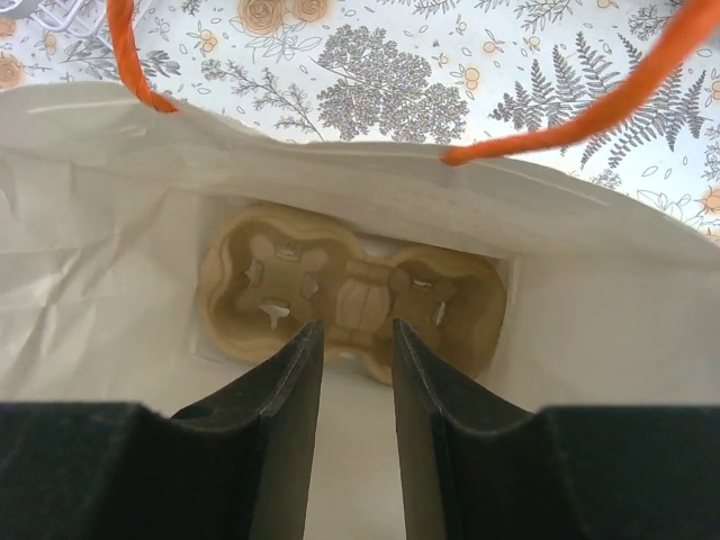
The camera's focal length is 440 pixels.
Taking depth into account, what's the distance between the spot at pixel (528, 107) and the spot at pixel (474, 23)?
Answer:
~78 millimetres
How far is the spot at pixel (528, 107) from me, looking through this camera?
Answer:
~343 millimetres
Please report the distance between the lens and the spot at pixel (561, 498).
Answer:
~32 millimetres
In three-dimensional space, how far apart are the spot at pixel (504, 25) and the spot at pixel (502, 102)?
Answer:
~59 millimetres
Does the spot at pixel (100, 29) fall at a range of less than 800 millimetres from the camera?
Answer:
yes
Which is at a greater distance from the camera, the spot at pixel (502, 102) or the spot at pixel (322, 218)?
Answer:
the spot at pixel (502, 102)
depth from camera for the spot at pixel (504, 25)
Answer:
~339 millimetres
